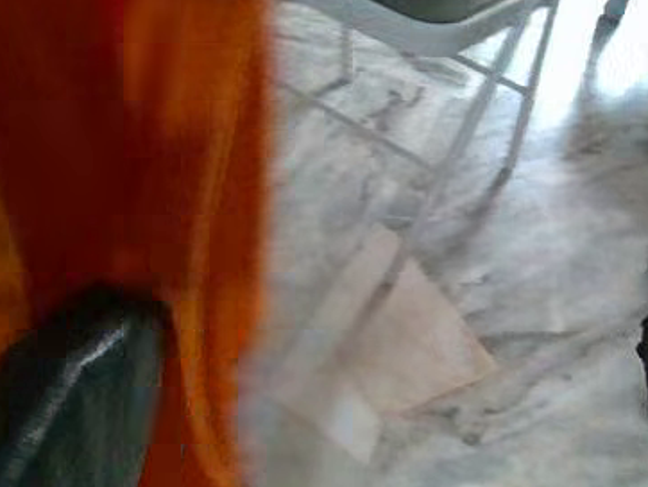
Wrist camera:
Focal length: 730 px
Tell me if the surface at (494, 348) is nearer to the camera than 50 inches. yep
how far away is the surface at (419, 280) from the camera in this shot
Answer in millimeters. 1082 millimeters
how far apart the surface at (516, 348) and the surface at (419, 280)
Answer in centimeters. 17.4 centimeters
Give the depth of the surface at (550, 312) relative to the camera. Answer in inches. 41.8 inches
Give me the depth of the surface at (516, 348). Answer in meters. 1.008 meters
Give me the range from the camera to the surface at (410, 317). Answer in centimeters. 102.8 centimeters
